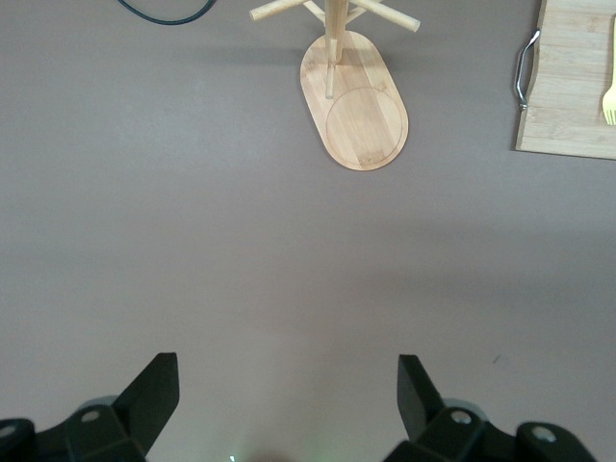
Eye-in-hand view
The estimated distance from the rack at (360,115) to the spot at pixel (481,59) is 8.1 in.
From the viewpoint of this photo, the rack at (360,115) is 23.0 in away.
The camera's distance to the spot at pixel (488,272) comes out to 24.8 in.
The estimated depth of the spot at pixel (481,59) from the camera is 22.6 in.
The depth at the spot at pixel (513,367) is 25.8 in.
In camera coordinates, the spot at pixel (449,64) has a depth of 22.7 in.
